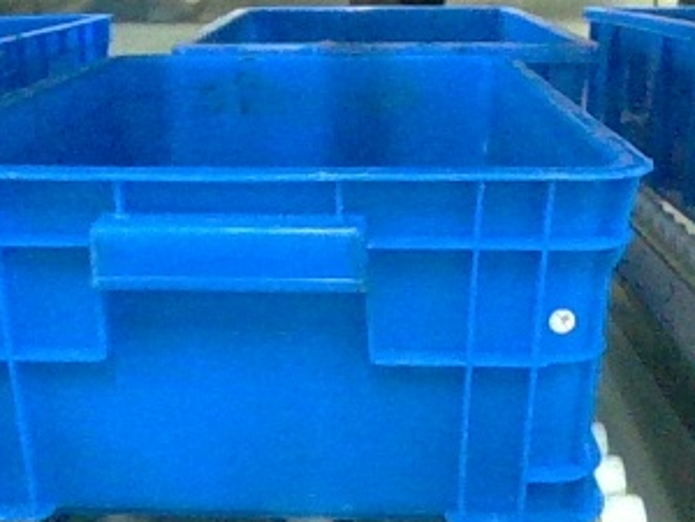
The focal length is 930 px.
lens-to-spot at pixel column 302, row 402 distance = 0.383 metres.
the spot at pixel column 397, row 409 observed depth = 0.383 metres.
closer: the spot at pixel column 84, row 288 or the spot at pixel column 281, row 80 = The spot at pixel column 84, row 288.
